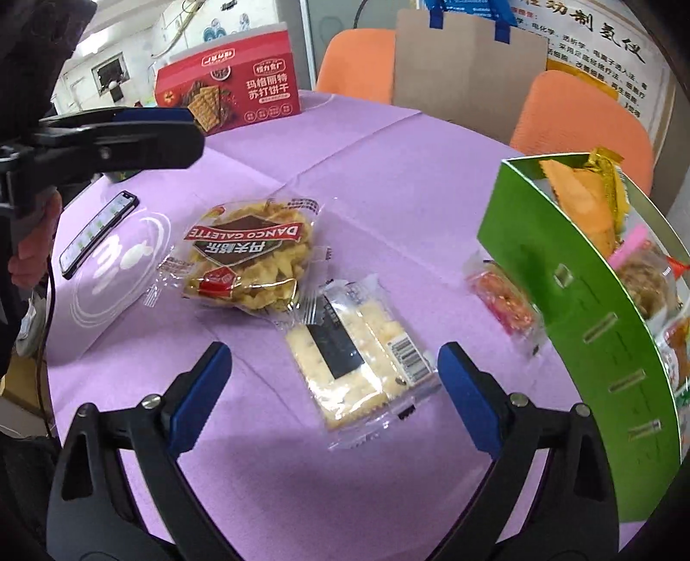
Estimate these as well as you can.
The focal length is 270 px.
[request] What distance separates point (186, 323) from the camera?
[reply] 15.3 centimeters
[request] Looking at this photo, what's the depth of the small red candy packet at (502, 302)?
[reply] 13.0 centimeters
[request] Does point (324, 279) or the cracker packet at (360, 367) sit farther from the camera?
[reply] Point (324, 279)
[request] Is point (235, 196) in front of point (177, 102), as seen from the camera? (yes/no)
[reply] Yes
[request] Given 100 centimeters, is point (350, 77) nearer the camera than that? (yes/no)
[reply] Yes
[request] How far does the camera sit from point (452, 259)?
[reply] 16.6 centimeters
[request] Next, the distance between the small red candy packet at (502, 302) and point (241, 184).
[reply] 24.3 centimeters
[request] the depth at point (241, 184)?
[reply] 24.2 centimeters
